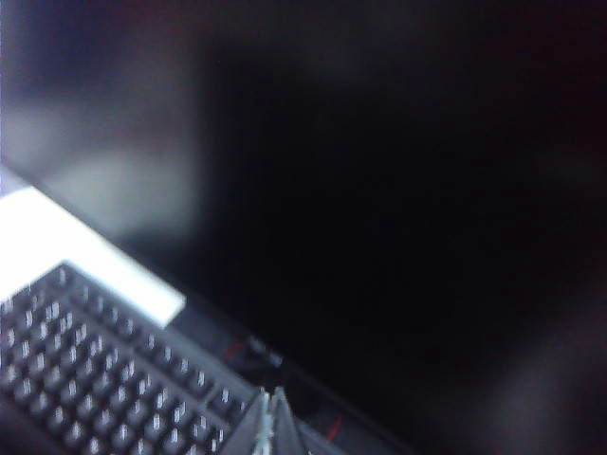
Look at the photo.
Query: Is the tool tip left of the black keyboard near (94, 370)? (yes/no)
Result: no
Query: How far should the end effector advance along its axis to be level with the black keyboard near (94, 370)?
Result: roughly 17.4 cm
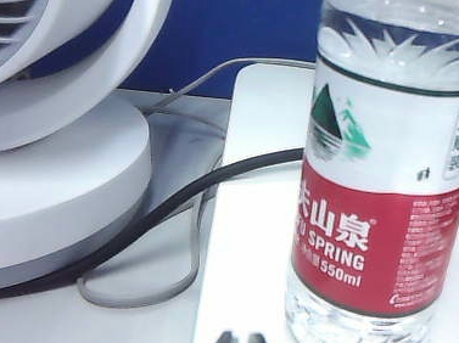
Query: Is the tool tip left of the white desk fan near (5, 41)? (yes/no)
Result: no
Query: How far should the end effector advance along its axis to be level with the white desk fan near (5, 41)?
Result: roughly 18.3 cm
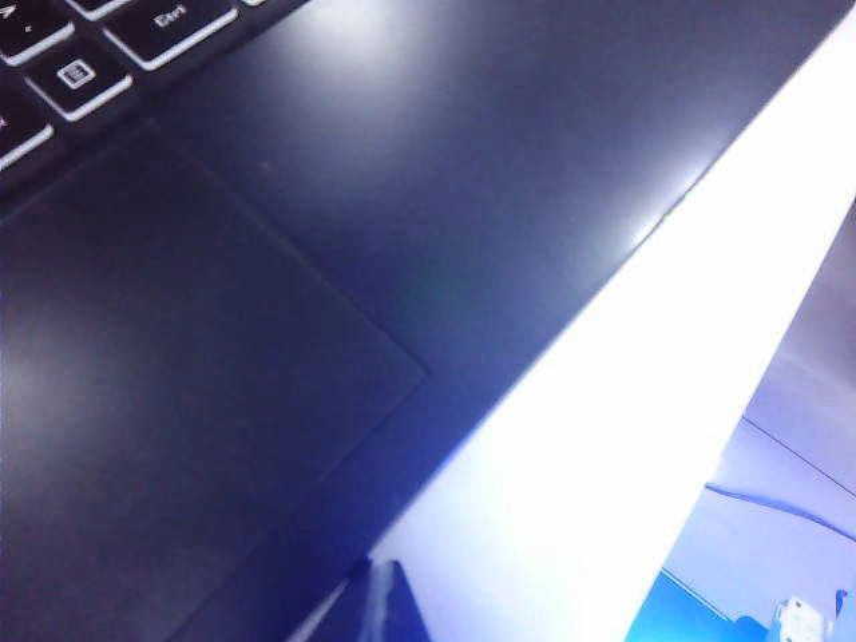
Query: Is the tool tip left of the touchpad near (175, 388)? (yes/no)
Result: no
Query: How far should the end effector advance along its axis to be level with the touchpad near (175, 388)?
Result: roughly 1.1 cm
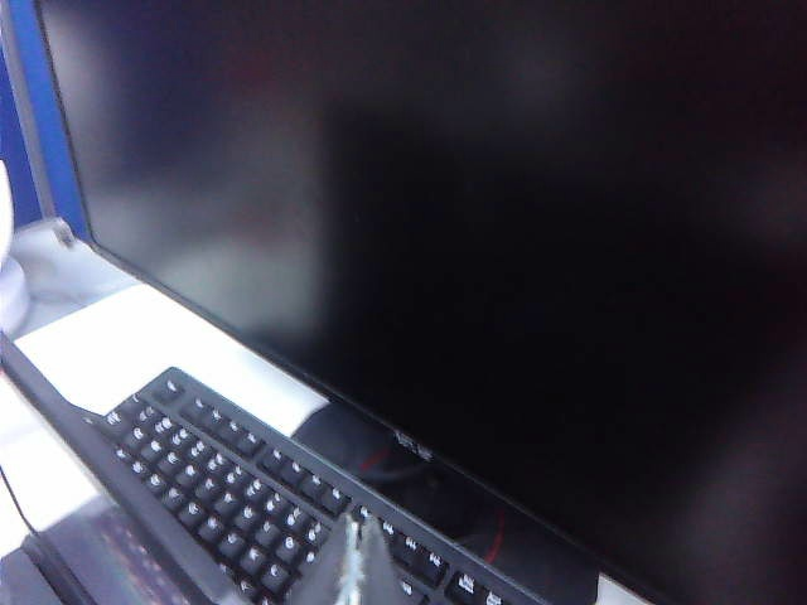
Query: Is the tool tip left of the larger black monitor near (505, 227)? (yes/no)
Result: yes
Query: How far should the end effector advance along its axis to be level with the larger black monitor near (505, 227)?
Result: roughly 14.9 cm
